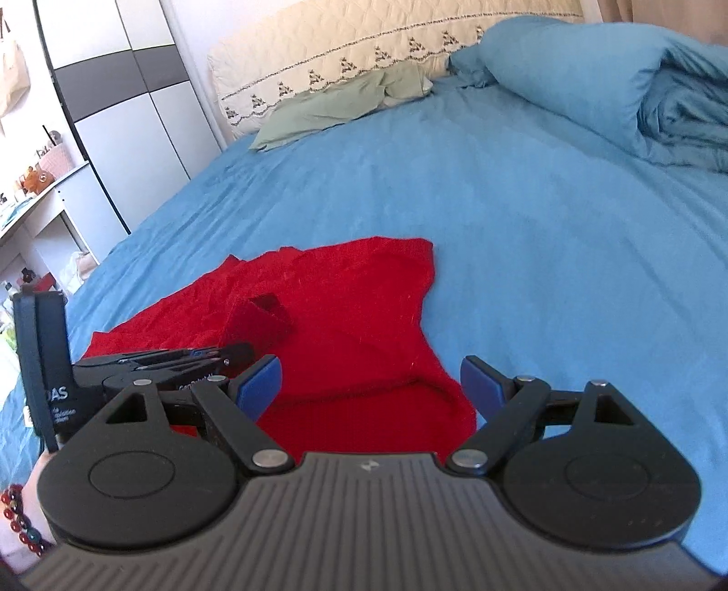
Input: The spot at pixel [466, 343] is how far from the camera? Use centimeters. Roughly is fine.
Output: The depth is 25 centimeters.
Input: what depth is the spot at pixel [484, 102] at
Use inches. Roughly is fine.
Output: Its depth is about 30 inches.
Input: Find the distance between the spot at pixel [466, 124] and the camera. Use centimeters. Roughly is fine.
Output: I'd say 64 centimeters.
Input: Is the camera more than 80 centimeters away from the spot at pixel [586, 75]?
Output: Nope.
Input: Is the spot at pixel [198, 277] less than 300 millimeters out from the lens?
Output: Nope.
